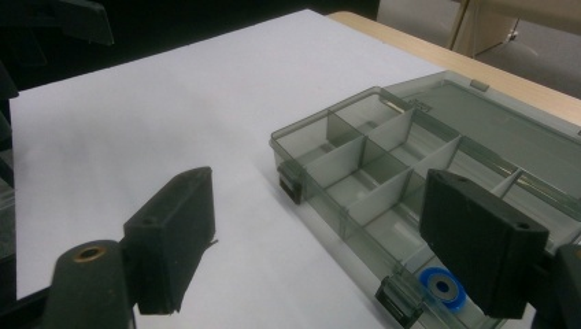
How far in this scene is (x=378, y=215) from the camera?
0.24 meters

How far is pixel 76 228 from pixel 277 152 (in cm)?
17.9

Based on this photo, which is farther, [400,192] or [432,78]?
[432,78]

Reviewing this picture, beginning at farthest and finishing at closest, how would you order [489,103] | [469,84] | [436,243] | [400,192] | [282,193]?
[469,84]
[489,103]
[282,193]
[400,192]
[436,243]

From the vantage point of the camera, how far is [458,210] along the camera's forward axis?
7.6 cm

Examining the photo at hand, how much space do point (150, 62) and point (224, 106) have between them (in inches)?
7.06

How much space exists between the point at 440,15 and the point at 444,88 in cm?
213.7

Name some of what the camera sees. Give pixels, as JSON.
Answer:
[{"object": "blue ring", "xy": [443, 289]}]

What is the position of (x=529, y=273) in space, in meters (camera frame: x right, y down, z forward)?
(0.051, 0.023, 0.063)

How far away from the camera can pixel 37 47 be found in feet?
0.72

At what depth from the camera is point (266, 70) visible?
0.42 metres

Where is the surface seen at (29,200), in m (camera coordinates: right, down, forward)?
(-0.236, 0.033, 0.268)

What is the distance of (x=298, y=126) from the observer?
0.873ft

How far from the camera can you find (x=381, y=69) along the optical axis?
406 mm

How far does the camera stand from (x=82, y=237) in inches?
9.43

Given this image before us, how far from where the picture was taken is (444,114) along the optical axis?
0.32 metres

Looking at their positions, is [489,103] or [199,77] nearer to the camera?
[489,103]

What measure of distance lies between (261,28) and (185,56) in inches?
5.83
